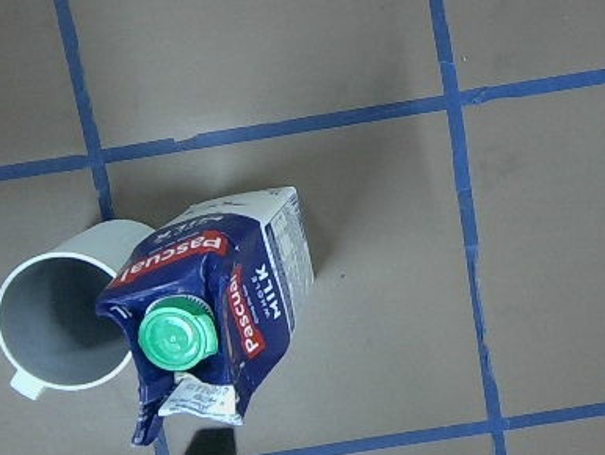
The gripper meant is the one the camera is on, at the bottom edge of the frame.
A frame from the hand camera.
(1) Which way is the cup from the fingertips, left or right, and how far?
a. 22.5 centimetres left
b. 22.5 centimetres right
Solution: a
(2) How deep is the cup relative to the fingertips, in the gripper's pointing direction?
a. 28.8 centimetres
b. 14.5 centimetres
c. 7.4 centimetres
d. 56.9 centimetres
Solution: a
